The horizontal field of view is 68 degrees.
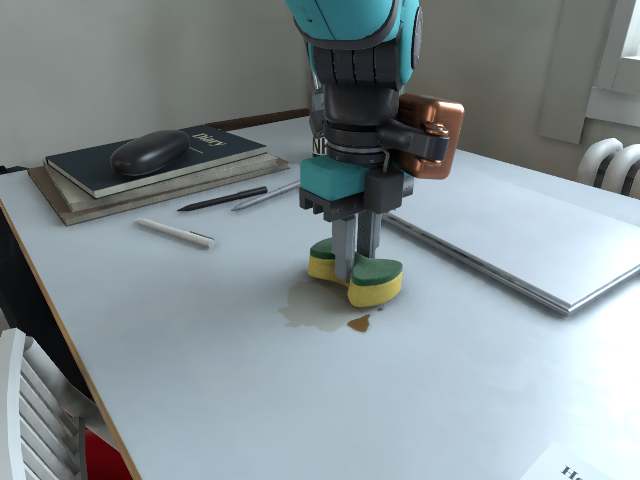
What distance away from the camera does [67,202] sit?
0.68 metres

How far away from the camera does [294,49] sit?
1608mm

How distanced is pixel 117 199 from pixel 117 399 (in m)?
0.39

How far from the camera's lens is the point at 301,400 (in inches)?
14.45

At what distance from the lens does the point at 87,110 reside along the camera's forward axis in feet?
4.20

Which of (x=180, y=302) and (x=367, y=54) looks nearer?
(x=367, y=54)

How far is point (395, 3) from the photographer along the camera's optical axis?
1.038 feet

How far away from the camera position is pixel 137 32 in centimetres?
128.6

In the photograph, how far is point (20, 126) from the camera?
1.20m

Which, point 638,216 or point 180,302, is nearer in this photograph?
point 180,302

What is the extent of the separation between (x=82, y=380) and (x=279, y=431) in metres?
1.15

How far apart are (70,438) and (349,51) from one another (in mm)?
384

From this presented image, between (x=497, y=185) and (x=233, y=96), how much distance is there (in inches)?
41.41

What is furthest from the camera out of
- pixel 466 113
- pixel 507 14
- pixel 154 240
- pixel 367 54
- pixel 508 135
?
pixel 466 113

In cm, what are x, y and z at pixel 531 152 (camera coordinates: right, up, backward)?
(50.3, 20.8, -112.7)

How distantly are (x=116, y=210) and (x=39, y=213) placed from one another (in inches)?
4.40

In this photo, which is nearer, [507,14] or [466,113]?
[507,14]

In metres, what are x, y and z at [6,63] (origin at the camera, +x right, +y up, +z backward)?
(-0.749, 0.422, -1.133)

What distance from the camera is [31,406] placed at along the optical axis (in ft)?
1.16

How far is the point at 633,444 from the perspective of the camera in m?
0.33

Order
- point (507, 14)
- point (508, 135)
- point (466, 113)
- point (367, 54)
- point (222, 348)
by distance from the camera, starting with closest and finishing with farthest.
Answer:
point (367, 54) → point (222, 348) → point (507, 14) → point (508, 135) → point (466, 113)

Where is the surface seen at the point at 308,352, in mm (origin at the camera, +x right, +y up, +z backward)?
(-10, -99, -415)

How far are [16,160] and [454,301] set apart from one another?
3.958 feet
